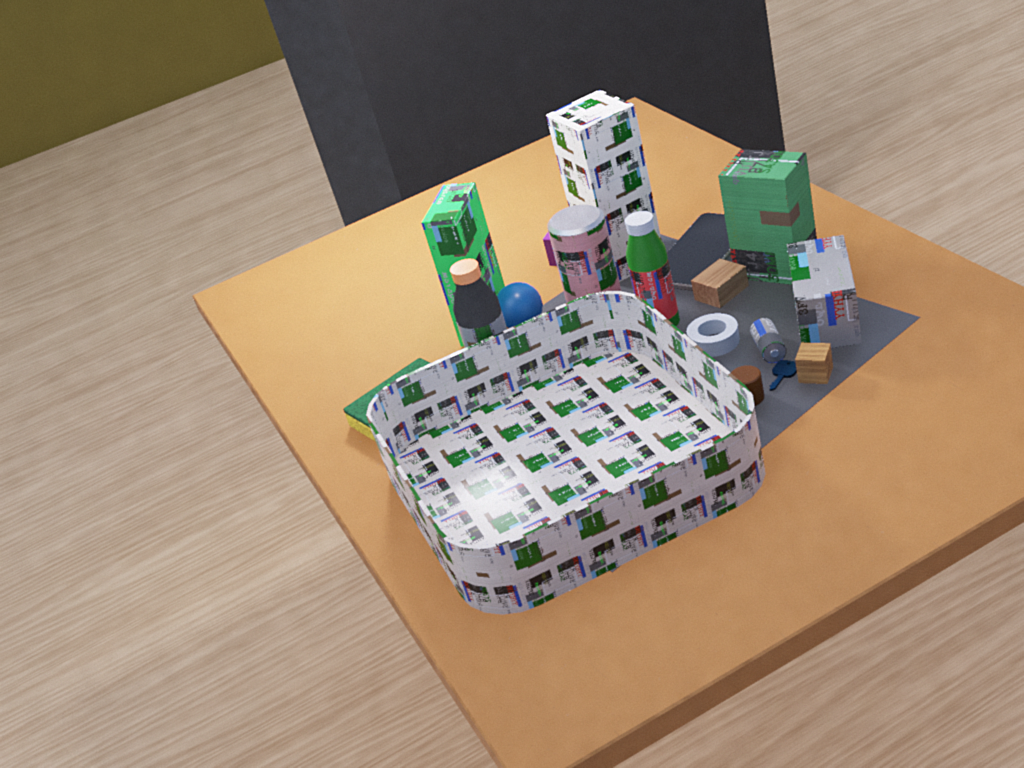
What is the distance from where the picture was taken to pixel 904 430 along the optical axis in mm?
1238

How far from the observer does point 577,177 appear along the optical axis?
1524mm

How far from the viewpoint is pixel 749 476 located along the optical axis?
3.937 ft

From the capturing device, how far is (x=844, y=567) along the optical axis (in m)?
1.11

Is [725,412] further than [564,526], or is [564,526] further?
[725,412]

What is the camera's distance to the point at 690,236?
5.281ft

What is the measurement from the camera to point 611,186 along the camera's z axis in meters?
1.51

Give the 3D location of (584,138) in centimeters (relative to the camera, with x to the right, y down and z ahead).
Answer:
(8.2, -27.7, 146.9)

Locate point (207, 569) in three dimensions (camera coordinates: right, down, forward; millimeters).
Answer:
(-566, 345, 2422)

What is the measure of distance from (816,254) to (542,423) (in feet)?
1.14

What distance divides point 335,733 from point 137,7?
317.5 cm

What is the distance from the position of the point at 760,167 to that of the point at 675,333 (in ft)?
0.80

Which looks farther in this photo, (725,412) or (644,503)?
(725,412)

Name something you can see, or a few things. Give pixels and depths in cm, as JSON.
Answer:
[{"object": "block", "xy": [720, 283], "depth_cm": 147.0}, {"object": "bin", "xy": [566, 447], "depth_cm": 133.6}]

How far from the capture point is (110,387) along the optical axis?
3063 mm

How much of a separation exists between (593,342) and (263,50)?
354.8 centimetres

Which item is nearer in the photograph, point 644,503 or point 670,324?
point 644,503

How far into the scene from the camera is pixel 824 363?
1.31 metres
